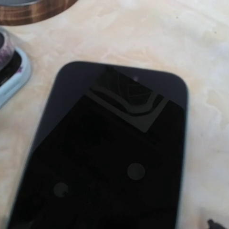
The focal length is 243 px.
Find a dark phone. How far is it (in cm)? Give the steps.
Location: (108, 158)
Edge pixels: (32, 144), (183, 159)
Span in the image = √((183 − 32)² + (159 − 144)²) = 152 px
Real span ≈ 7.0 cm
Distance = focal length × real span / span in the image = 243 × 7.0 / 152 = 11.2 cm
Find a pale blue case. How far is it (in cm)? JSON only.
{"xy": [7, 90], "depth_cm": 12.9}
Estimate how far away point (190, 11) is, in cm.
16.4
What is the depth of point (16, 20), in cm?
16.5
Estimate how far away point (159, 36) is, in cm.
15.3
